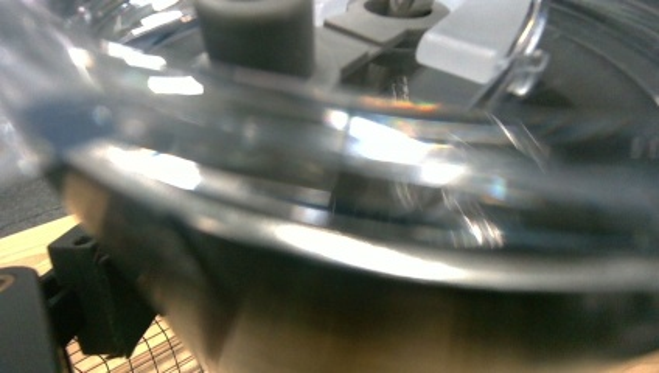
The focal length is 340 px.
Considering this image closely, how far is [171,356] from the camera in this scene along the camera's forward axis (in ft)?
0.765

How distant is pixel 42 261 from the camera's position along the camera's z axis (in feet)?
0.922

